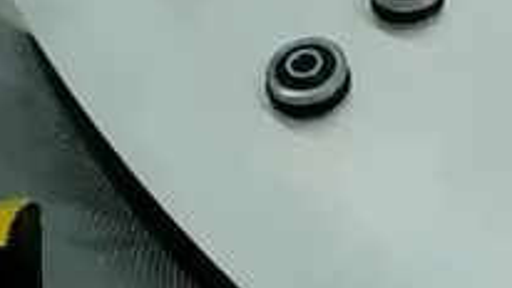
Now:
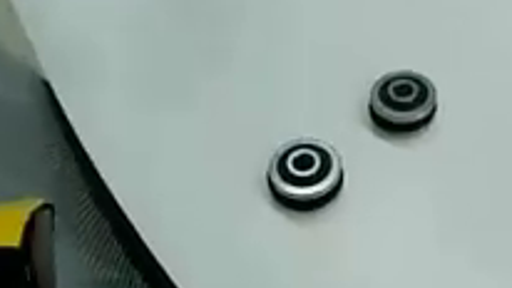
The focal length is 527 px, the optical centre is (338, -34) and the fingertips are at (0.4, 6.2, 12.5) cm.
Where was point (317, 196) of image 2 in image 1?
[321, 100]
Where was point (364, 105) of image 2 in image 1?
out of view
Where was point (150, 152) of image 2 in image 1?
[139, 81]
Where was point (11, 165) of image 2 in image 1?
out of view
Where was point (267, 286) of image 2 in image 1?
[275, 208]
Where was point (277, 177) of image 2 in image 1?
[275, 82]
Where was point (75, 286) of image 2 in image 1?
[65, 237]
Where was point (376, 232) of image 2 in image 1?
[386, 137]
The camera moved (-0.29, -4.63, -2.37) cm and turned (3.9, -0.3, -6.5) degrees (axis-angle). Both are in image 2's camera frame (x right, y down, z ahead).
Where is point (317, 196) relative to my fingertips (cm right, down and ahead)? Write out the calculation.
Same point in image 1: (321, 100)
Lens distortion: too large to triangulate
Depth by eye: about 27.0 cm
Right of the camera: about -1.1 cm
Down from the camera: about 12.7 cm
Offset = (right, down, depth) - fingertips = (-1.1, 12.7, 27.0) - (0.4, 6.2, 12.5) = (-1.5, 6.5, 14.5) cm
Would the fingertips close on that exact spot? no
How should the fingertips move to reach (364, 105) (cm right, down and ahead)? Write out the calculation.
Same point in image 1: out of view, so can't triangulate
Depth by eye: about 34.1 cm
Right of the camera: about 1.7 cm
Down from the camera: about 9.2 cm
Offset = (right, down, depth) - fingertips = (1.7, 9.2, 34.1) - (0.4, 6.2, 12.5) = (1.3, 3.0, 21.6) cm
Would the fingertips close on that exact spot? no
